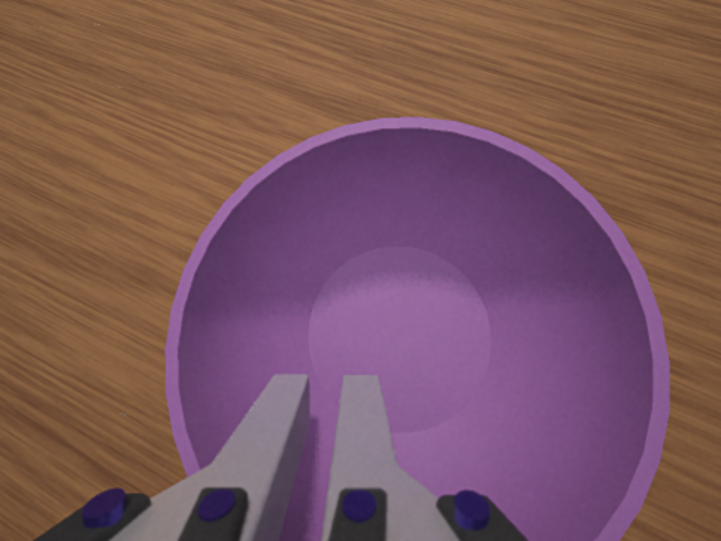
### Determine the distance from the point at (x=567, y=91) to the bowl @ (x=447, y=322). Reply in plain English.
I get 9.7 centimetres.

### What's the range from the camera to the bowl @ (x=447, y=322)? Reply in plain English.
It's about 9.8 centimetres away.

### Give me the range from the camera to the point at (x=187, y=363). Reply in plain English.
7.4 centimetres.

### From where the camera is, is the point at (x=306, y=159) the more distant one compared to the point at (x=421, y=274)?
No.

